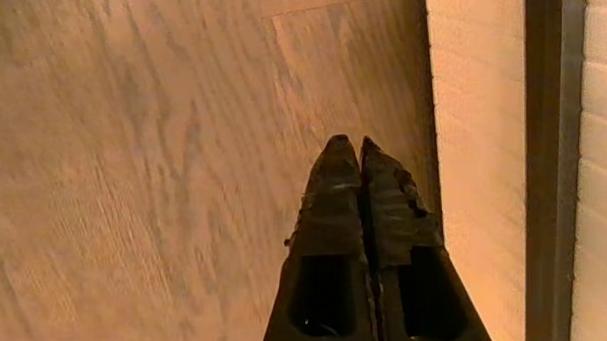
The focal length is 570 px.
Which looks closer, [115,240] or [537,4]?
[537,4]

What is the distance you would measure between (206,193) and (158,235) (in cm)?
5.8

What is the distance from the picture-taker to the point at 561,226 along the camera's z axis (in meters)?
0.25

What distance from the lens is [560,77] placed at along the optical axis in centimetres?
22.1

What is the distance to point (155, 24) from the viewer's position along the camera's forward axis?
1.457 ft

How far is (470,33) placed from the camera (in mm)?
314

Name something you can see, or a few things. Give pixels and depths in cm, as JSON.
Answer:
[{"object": "floor", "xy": [91, 138], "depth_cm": 46.1}]

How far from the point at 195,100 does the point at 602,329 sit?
341 mm

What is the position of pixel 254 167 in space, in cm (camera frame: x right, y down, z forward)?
(-4.3, -0.2, 50.2)

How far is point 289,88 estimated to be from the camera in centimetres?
48.6

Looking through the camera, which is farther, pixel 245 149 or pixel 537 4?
pixel 245 149

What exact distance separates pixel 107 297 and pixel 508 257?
0.36 m

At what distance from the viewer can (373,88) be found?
0.50m

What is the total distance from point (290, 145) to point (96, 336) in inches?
10.03

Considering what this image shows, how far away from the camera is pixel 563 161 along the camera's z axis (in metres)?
0.23

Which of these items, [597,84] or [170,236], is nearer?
[597,84]

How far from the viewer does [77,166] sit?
0.47 meters

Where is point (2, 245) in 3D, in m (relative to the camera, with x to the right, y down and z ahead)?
(-0.254, 0.064, 0.473)
